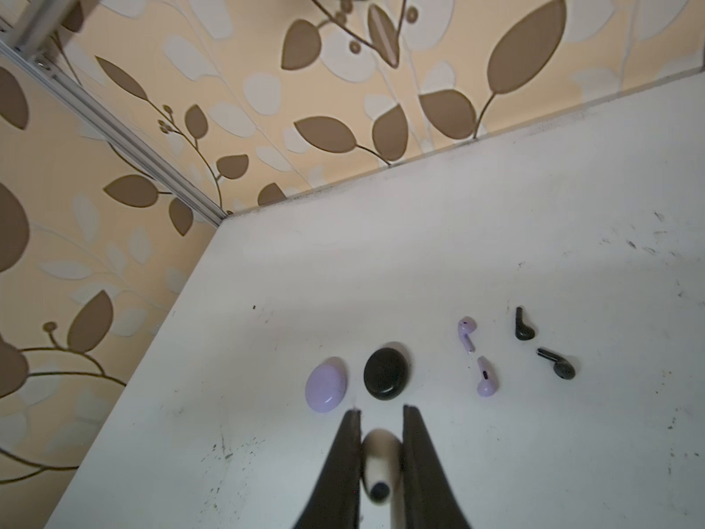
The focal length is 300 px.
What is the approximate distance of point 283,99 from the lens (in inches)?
20.39

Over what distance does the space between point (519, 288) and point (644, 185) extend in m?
0.162

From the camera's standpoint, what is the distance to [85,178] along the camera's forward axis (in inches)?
25.36

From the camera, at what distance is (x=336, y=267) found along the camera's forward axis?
46.2cm

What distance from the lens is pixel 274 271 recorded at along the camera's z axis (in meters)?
0.548

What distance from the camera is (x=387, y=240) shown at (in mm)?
435

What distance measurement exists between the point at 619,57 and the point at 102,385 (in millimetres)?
986

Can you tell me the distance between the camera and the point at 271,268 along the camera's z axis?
1.827 feet

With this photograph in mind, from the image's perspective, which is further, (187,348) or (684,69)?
(187,348)

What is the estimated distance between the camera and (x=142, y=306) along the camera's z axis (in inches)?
27.53

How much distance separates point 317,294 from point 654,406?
1.230 feet

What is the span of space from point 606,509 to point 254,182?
0.732 m

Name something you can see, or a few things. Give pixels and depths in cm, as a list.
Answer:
- white earbud (377, 462): 7.4 cm

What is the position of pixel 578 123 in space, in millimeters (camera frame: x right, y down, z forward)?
(299, -174, 360)

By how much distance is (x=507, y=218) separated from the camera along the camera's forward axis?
34.3 cm

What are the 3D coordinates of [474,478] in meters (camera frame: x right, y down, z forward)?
(0.099, 0.161, 0.234)

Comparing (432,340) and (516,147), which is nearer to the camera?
(432,340)

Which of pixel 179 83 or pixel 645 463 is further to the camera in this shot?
pixel 179 83
